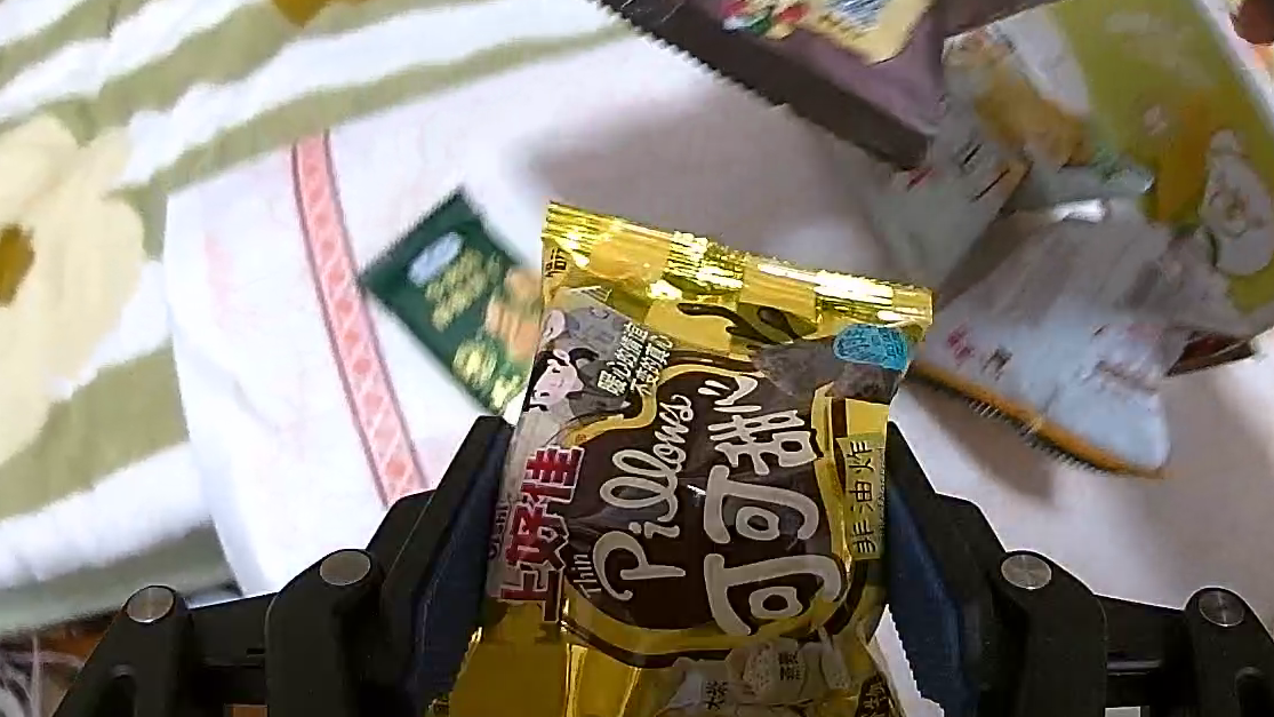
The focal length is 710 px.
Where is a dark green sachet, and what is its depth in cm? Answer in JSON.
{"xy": [449, 300], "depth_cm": 23.5}
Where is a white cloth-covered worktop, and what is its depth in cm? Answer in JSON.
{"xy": [288, 356], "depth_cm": 22.0}
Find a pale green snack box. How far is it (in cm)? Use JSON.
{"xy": [1145, 104], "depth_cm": 27.3}
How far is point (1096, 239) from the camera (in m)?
0.226
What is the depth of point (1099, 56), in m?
0.292
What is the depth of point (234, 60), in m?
0.442
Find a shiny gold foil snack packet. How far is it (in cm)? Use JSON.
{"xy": [688, 470], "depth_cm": 10.0}
